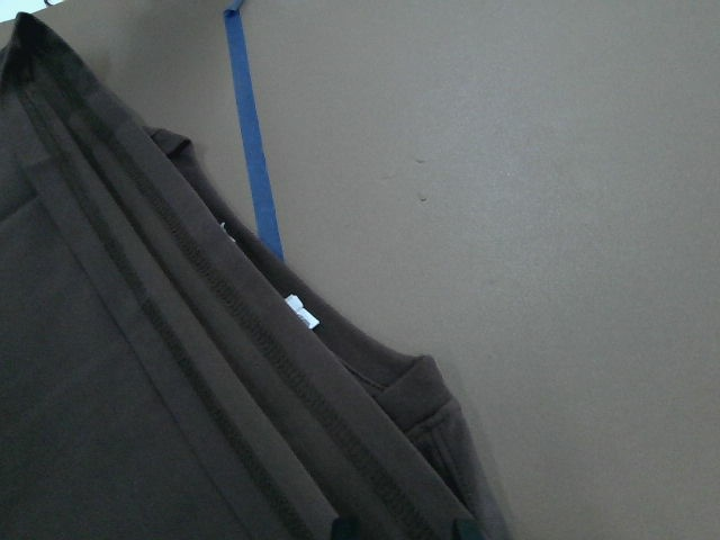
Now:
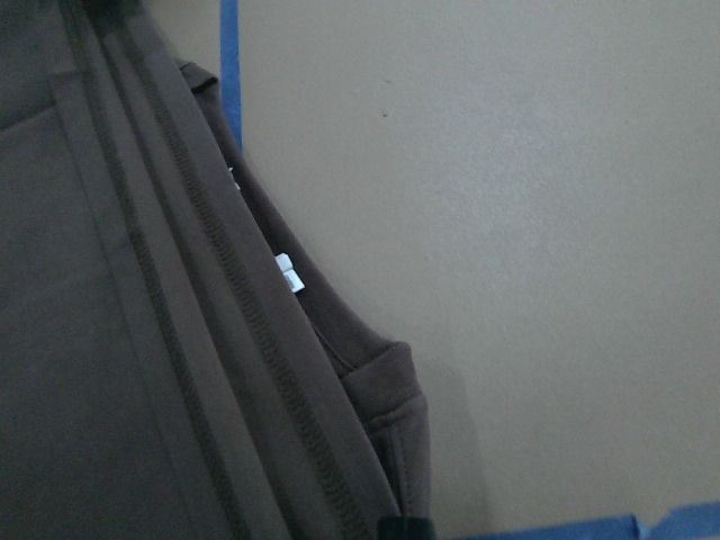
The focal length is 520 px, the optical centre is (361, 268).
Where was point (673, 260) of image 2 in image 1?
out of view
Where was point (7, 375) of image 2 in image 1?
[79, 520]
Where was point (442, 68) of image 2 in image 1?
[474, 141]
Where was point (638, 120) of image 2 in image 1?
[685, 181]
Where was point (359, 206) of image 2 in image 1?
[411, 303]
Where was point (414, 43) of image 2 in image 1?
[440, 115]
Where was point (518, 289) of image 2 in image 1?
[589, 382]
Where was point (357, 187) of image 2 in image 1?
[405, 282]
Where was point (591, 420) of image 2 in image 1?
[685, 521]
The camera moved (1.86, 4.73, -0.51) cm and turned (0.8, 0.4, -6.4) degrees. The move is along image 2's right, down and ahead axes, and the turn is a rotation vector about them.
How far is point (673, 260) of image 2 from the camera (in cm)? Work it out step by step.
In image 1: out of view, so can't triangulate
Depth by eye ≈ 20.3 cm
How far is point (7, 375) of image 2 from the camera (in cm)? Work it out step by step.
In image 1: (79, 520)
Lens distortion: small
Corrected for the turn = (79, 520) rotated by (-0.8, -0.4, 6.4) degrees = (45, 496)
Shift in y = 496 − 375 = 121 px
Pixels from centre = 496 − 268 = 228 px
Depth = (focal length × move down − pixels from centre × move ahead) / shift = (520 × 4.73 − 228 × (-0.51)) / 121 = (2459.6 − (-116.28)) / 121 = 2575.88 / 121 = 21.3 cm
